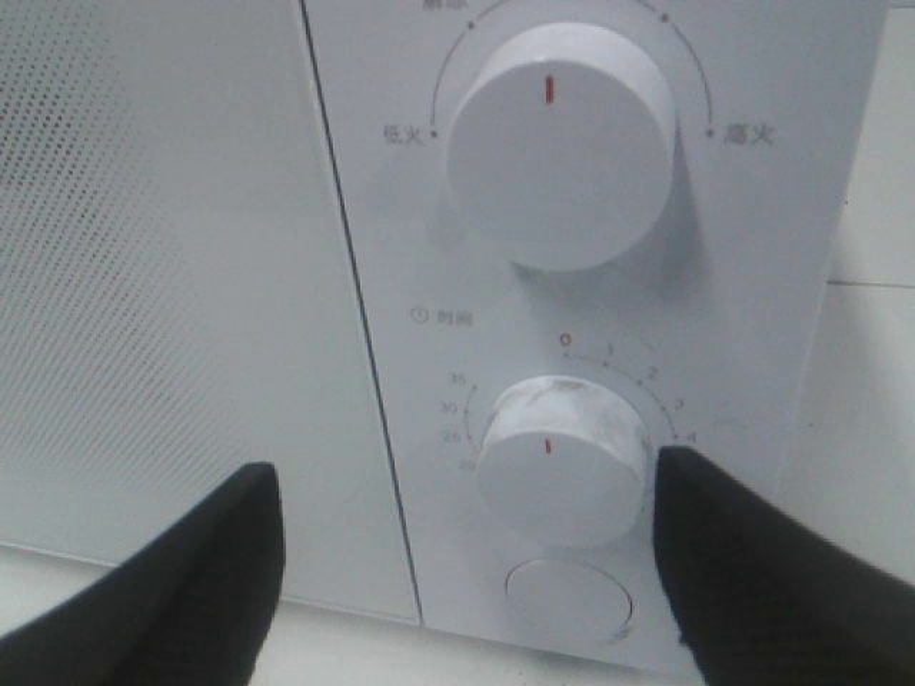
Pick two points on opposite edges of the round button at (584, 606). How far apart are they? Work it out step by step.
Physical size ≈ 3.5 cm
Opposite edges: (506, 580), (630, 621)
Size in the image = √((630 − 506)² + (621 − 580)²) = 131 px
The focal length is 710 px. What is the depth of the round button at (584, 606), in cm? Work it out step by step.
Distance = focal length × physical size / size in the image = 710 × 3.5 / 131 = 19.0 cm
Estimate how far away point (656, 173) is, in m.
0.108
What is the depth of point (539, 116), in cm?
10.7
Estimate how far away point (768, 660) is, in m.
0.085
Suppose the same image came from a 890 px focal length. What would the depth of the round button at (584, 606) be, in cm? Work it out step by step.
Distance = focal length × physical size / size in the image = 890 × 3.5 / 131 = 23.8 cm
